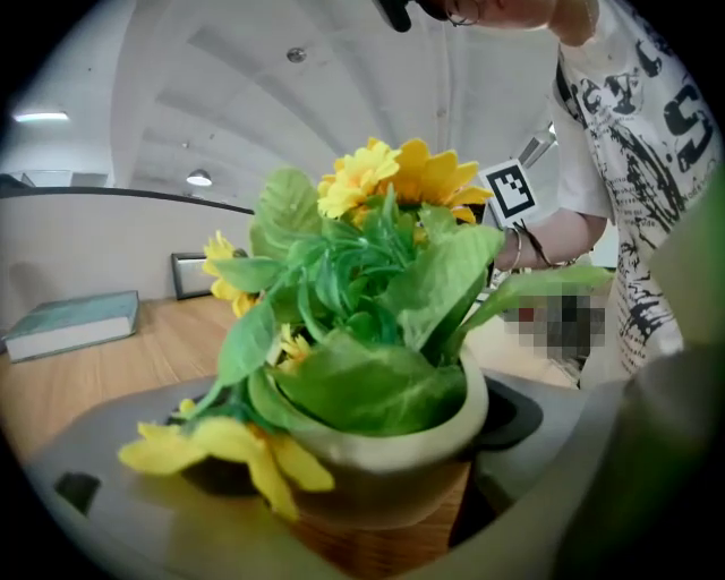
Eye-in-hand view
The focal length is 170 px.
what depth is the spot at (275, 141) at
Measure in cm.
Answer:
304.0 cm.
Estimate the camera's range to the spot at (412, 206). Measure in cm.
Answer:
10.2 cm.
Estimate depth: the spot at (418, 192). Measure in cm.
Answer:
10.1 cm.
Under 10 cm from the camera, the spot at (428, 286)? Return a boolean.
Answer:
True
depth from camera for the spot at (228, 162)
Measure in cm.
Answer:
334.6 cm.
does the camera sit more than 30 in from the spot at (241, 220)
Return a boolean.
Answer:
False
